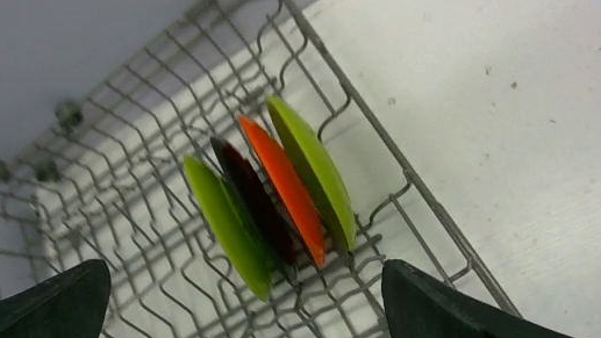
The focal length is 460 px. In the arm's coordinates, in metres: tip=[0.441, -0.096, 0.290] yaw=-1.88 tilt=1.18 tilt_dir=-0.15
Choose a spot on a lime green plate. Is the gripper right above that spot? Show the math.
Lime green plate: at (229, 225)
Going straight down, the gripper lands at: (373, 315)
Gap right in the image ~ -0.082 m
Gap up in the image ~ 0.061 m
Image right, in the arm's axes = (cos(yaw), sin(yaw)) = (cos(-1.88), sin(-1.88)) = (-0.304, -0.953)
Image up, in the arm's axes = (-sin(yaw), cos(yaw)) = (0.953, -0.304)
Move = gap right * image right + gap up * image up = -0.082 * (-0.304, -0.953) + 0.061 * (0.953, -0.304) = (0.083, 0.060) m
Goal = tip + move = (0.441, -0.096) + (0.083, 0.060) = (0.524, -0.036) m
Distance to move = sqrt(0.083**2 + 0.060**2) = 0.102 m
Lined up (within 0.02 m)? 0.102 >= 0.02, so no
